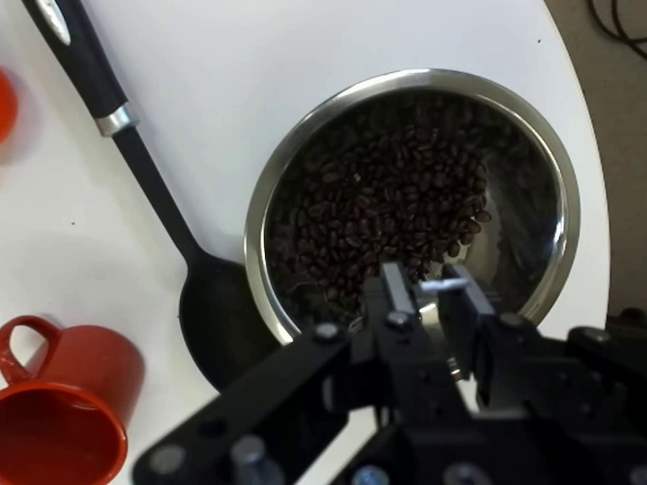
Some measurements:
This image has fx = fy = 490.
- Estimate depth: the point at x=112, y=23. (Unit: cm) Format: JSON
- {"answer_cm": 30.1}
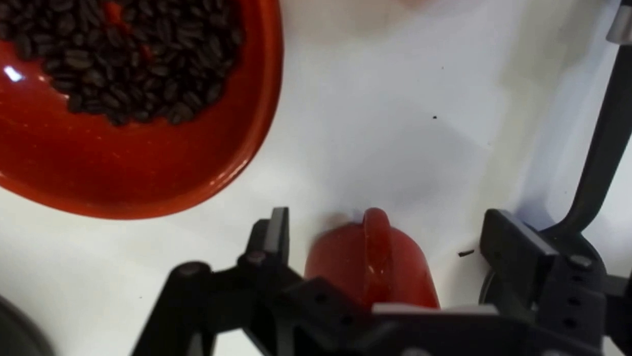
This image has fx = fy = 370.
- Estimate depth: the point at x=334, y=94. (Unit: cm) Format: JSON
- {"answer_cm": 19.1}
